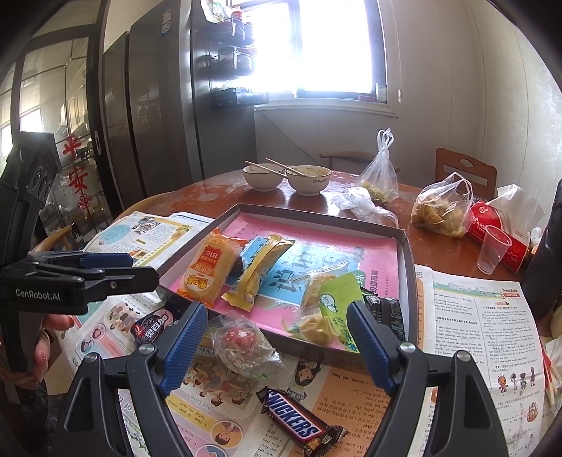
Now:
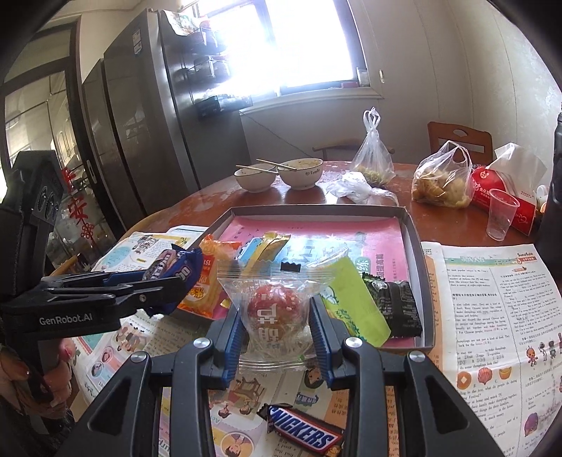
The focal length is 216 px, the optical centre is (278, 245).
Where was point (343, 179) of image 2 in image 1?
[349, 193]
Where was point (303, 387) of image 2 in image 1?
[293, 383]
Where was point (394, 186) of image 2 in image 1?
[395, 207]
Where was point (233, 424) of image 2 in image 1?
[224, 413]
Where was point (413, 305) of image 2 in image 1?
[400, 321]
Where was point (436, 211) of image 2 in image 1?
[432, 237]
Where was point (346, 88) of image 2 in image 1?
[363, 101]
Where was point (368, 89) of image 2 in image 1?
[384, 105]
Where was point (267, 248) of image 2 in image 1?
[272, 250]
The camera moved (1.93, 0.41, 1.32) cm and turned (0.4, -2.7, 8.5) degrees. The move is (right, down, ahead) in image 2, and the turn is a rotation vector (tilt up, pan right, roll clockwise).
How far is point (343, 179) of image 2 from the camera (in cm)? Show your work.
Same point in image 1: (349, 193)
Lens distortion: small
With the camera's turn undone = (349, 193) rotated by (-0.4, 2.7, -8.5) degrees = (352, 183)
Shift in x = 352 - 343 = 9 px, too small to triangulate
Depth: about 39.2 cm
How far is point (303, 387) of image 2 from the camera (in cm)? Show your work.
Same point in image 1: (293, 383)
Lens distortion: too large to triangulate
Depth: about 15.4 cm
